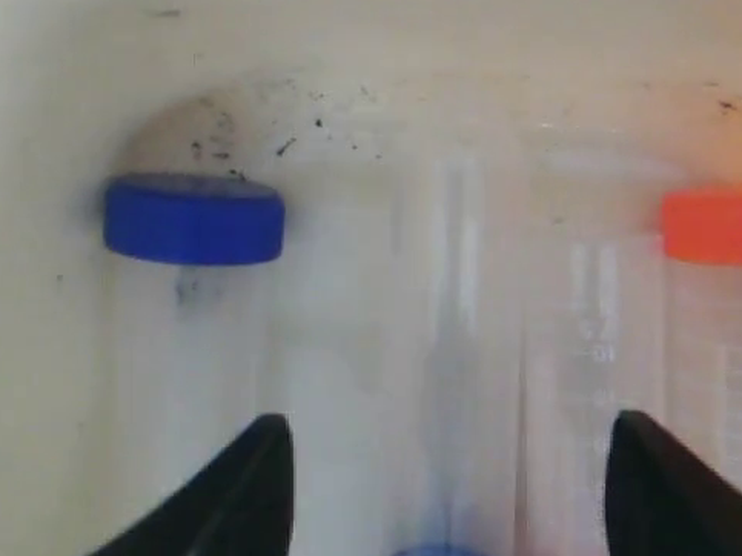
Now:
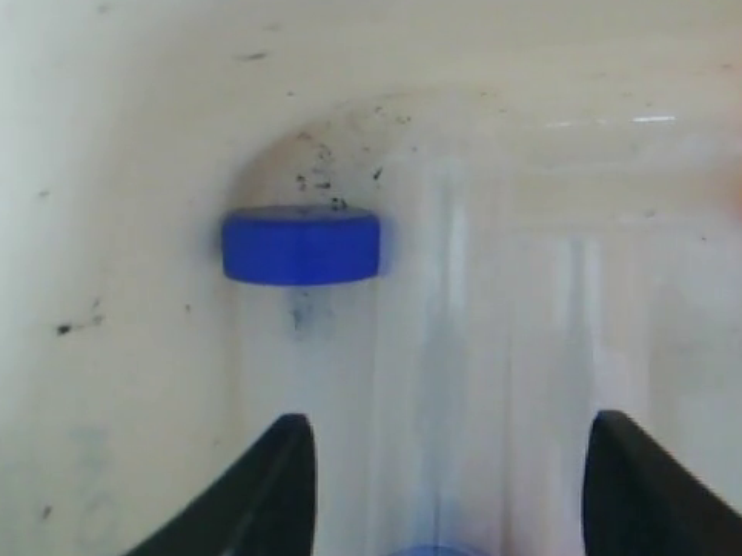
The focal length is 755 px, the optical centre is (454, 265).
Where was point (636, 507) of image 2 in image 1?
on the gripper
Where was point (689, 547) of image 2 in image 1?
on the gripper
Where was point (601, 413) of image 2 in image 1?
on the gripper
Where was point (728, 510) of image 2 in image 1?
on the gripper
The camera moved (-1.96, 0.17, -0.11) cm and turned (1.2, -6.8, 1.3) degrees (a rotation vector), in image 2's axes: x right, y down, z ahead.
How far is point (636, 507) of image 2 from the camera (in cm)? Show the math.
Match in image 1: it moves with the camera, so can't triangulate
Depth ≈ 9.1 cm
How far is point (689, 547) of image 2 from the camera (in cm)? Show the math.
Match in image 1: it moves with the camera, so can't triangulate
Depth ≈ 7.9 cm
